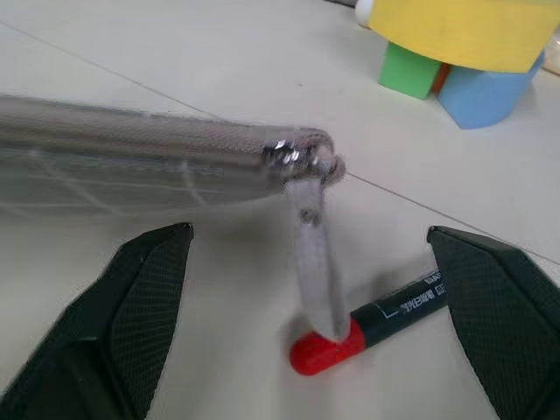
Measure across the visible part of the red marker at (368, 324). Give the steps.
Physical size ~ 1.7 cm
Edges: (360, 308), (377, 342)
Size in pixels = sqrt((377 - 360)**2 + (342 - 308)**2) = 38 px
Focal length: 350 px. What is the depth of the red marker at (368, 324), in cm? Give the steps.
Depth = focal length * physical size / size in pixels = 350 * 1.7 / 38 = 15.7 cm
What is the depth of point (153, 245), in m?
0.07
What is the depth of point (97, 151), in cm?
7.7
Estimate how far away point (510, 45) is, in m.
0.27
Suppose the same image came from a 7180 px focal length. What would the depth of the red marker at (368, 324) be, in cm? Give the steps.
Depth = focal length * physical size / size in pixels = 7180 * 1.7 / 38 = 321.2 cm
